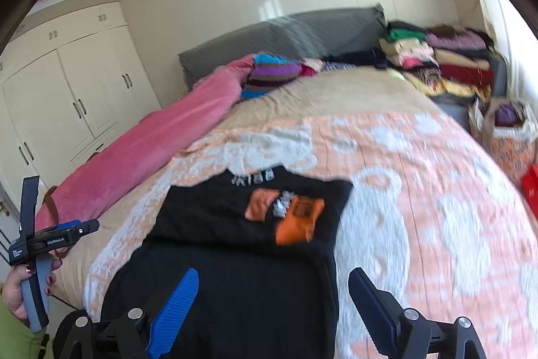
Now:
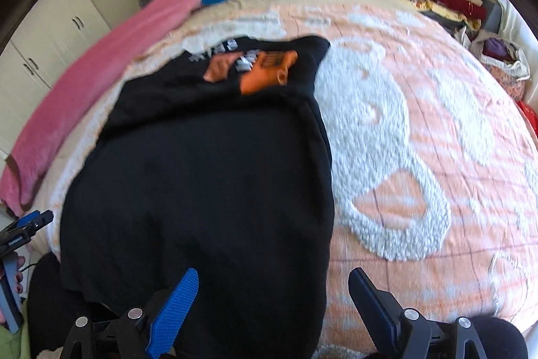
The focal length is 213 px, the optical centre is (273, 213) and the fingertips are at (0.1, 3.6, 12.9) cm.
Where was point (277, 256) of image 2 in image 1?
out of view
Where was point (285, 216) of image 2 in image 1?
[299, 355]
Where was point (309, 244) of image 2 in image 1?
out of view
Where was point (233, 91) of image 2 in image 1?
[270, 241]
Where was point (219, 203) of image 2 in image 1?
[253, 338]
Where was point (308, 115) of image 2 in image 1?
[325, 277]
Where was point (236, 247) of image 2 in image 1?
out of view
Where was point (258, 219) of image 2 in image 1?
[280, 355]
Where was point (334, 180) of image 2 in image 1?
[339, 329]
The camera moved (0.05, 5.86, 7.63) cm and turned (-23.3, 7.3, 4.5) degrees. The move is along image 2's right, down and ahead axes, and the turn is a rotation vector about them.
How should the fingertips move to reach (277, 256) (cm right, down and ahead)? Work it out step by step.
Match in image 1: out of view, so can't triangulate
Estimated depth: about 14.6 cm
Right of the camera = (x - centre x) * depth / focal length = (277 - 273) * 14.6 / 213 = 0.3 cm
Down from the camera = (y - centre y) * depth / focal length = (256 - 213) * 14.6 / 213 = 2.9 cm
From the fingertips = (right, down, depth) - fingertips = (0.3, 2.9, 14.6) - (0.1, 3.6, 12.9) = (0.2, -0.7, 1.7) cm
Between the fingers? no
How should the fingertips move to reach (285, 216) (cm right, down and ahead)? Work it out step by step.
Match in image 1: (299, 355)
Lens distortion: too large to triangulate
Estimated depth: about 15.2 cm
Right of the camera = (x - centre x) * depth / focal length = (285 - 273) * 15.2 / 213 = 0.9 cm
Down from the camera = (y - centre y) * depth / focal length = (216 - 213) * 15.2 / 213 = 0.2 cm
From the fingertips = (right, down, depth) - fingertips = (0.9, 0.2, 15.2) - (0.1, 3.6, 12.9) = (0.8, -3.4, 2.3) cm
Between the fingers? no
